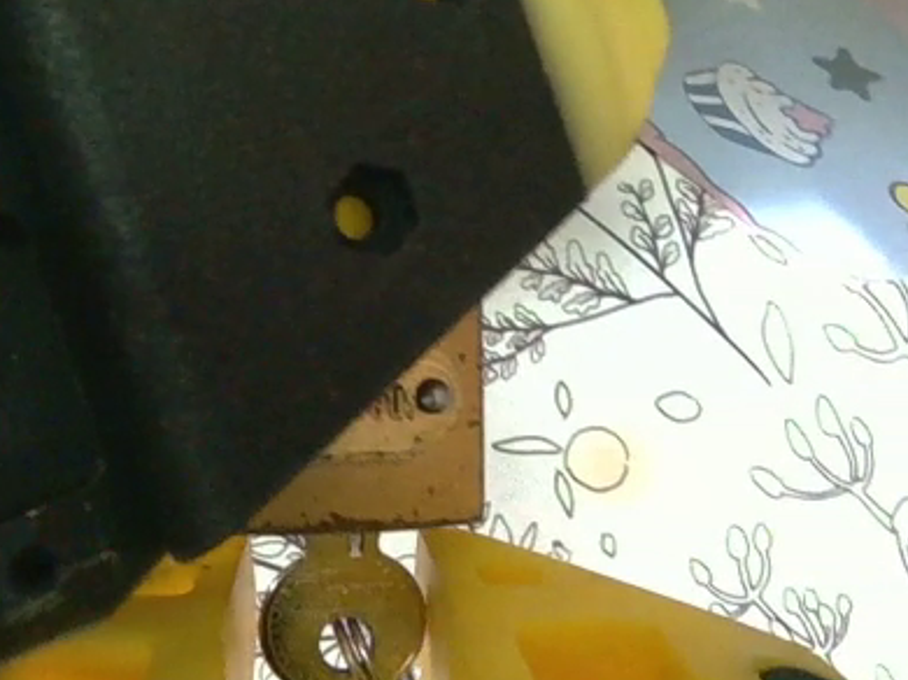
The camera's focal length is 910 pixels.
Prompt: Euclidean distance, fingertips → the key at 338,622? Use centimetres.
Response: 0.7

